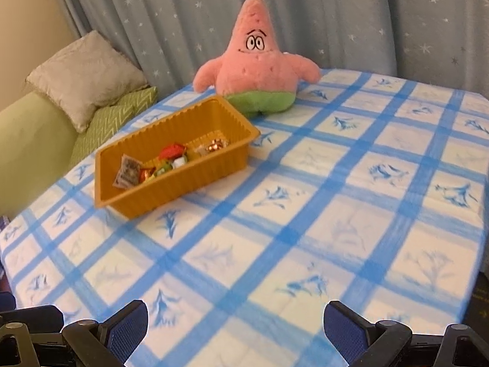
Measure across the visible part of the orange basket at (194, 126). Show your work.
Real size ≈ 27.4 cm
Edge pixels: (94, 193), (248, 121)
Size in pixels = √((248 − 94)² + (193 − 121)²) = 170 px
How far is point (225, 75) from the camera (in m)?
0.589
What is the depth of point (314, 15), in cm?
79.0
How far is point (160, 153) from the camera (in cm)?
58.8
